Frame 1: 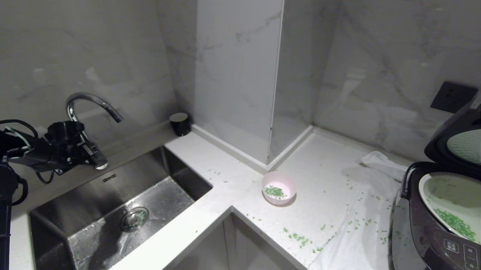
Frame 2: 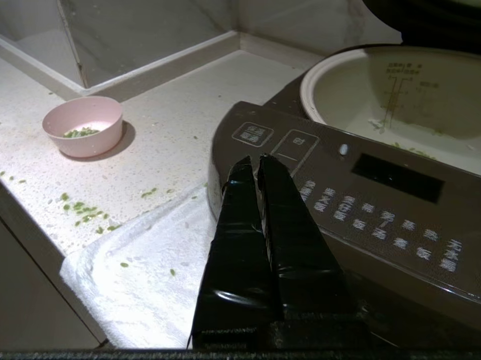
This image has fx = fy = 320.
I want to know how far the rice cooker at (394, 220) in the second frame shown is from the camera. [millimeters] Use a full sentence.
The camera's distance to the rice cooker at (394, 220) in the second frame shown comes out to 154 millimeters.

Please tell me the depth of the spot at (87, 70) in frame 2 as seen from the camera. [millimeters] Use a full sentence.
The spot at (87, 70) in frame 2 has a depth from the camera of 549 millimeters.

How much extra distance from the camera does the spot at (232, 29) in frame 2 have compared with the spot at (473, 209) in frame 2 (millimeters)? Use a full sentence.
Seen from the camera, the spot at (232, 29) in frame 2 lies further off than the spot at (473, 209) in frame 2 by about 634 millimeters.

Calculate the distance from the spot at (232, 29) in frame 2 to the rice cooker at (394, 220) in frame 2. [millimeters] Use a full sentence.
The Euclidean distance from the spot at (232, 29) in frame 2 to the rice cooker at (394, 220) in frame 2 measures 748 millimeters.

